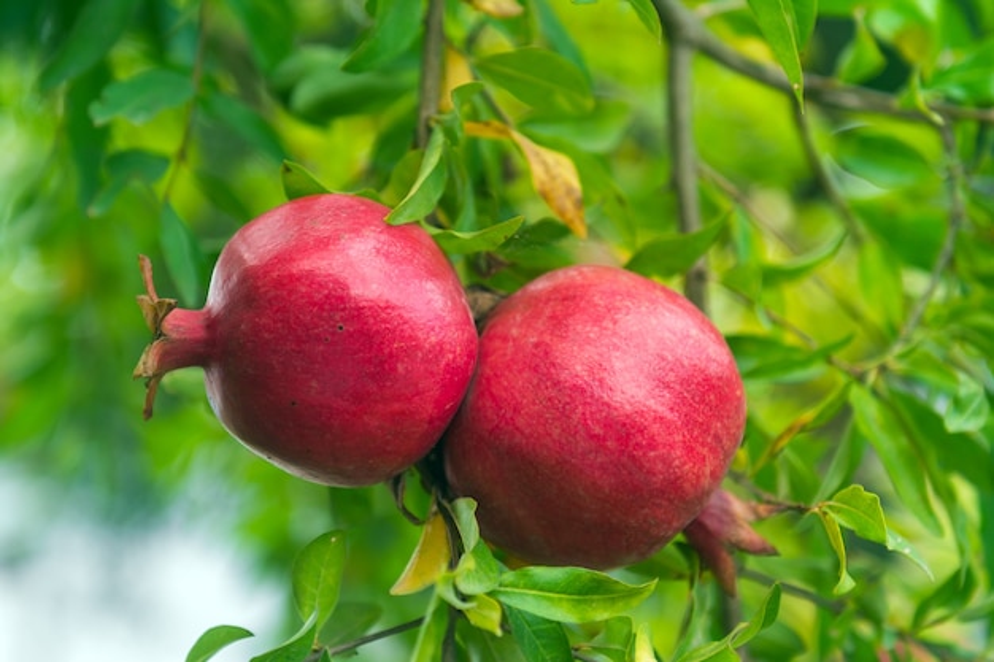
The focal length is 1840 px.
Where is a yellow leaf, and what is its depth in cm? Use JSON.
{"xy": [543, 173], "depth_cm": 58.3}
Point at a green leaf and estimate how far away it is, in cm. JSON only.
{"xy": [569, 592], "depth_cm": 49.1}
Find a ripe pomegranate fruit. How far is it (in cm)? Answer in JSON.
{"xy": [326, 340], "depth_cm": 49.7}
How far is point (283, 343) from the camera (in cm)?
49.9
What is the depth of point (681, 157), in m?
0.705
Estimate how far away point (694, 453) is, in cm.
51.9
